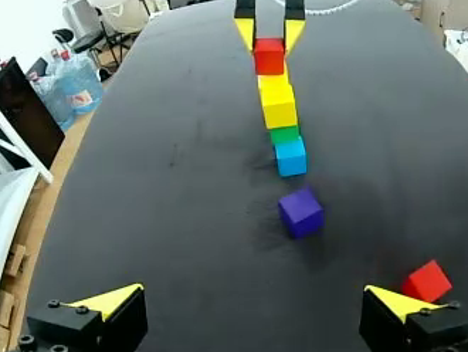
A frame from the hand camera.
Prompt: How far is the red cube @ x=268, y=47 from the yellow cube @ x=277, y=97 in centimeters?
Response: 5.5

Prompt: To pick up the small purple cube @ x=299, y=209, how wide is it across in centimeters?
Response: 3.6

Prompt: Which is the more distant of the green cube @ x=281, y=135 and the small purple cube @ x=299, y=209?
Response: green cube

